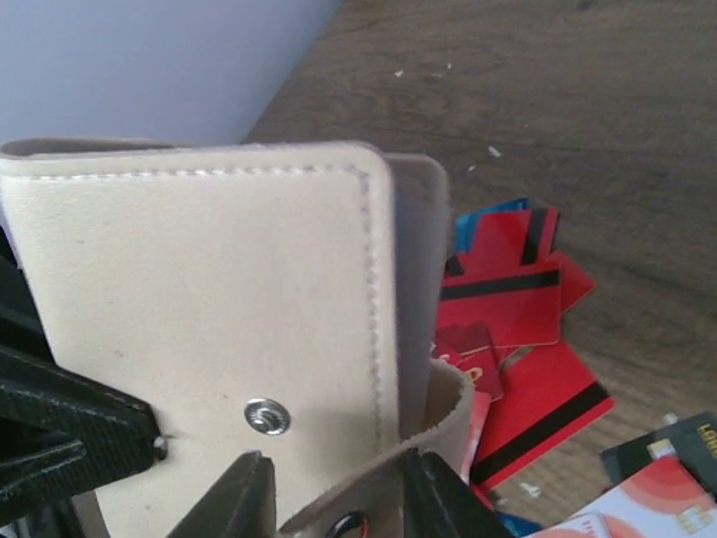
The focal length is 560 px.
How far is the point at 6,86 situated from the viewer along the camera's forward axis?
0.599 meters

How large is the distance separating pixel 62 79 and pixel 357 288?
67.8cm

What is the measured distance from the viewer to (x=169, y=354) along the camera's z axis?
105mm

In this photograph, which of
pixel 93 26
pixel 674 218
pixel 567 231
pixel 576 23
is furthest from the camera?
pixel 93 26

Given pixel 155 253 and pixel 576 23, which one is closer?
pixel 155 253

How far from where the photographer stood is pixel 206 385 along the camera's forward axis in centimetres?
10.7

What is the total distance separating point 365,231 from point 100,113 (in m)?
0.685

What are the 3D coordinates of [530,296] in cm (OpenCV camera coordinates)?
(10.4, 1.7, 34.3)

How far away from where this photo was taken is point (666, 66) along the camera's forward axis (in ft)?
1.226

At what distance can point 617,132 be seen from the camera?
14.60 inches

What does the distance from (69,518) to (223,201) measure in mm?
552

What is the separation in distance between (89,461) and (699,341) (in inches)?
10.85

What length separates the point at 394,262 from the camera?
0.291 feet

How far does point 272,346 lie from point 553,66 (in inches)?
16.30

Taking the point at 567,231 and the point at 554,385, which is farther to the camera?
the point at 567,231

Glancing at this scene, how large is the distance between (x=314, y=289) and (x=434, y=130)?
1.374ft

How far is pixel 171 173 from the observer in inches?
3.38

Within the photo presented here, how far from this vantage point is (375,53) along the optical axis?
61.7 centimetres

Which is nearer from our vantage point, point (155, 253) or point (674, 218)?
point (155, 253)

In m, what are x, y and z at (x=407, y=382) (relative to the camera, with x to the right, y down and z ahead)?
(0.009, 0.021, 0.104)

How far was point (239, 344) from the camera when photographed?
0.328 feet

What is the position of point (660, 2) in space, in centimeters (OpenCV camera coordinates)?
(21.2, -18.8, 40.7)

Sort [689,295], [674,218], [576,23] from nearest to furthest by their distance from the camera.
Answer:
[689,295] → [674,218] → [576,23]
